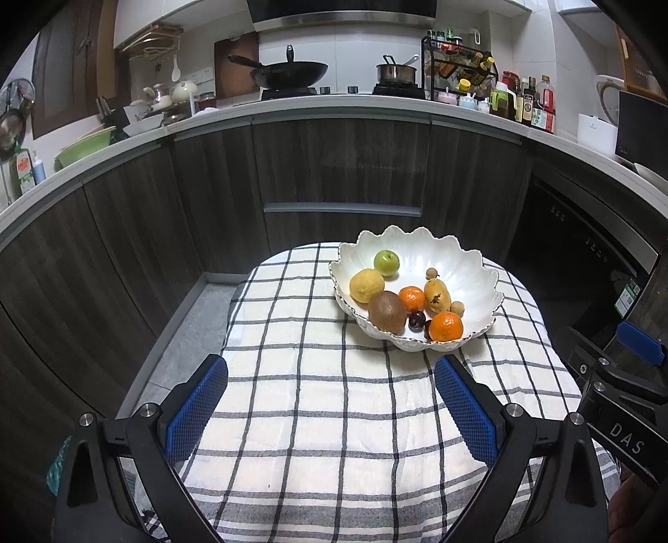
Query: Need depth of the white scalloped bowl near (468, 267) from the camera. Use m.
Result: Close to 0.433 metres.
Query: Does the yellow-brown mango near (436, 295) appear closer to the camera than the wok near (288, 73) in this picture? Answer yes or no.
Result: Yes.
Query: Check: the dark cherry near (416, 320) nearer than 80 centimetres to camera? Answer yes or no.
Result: Yes.
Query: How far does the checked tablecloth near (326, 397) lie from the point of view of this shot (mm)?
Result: It's roughly 303 millimetres from the lens.
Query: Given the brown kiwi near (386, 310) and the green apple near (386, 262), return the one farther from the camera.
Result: The green apple is more distant.
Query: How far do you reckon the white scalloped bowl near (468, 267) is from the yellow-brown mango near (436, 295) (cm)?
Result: approx 12.3 centimetres
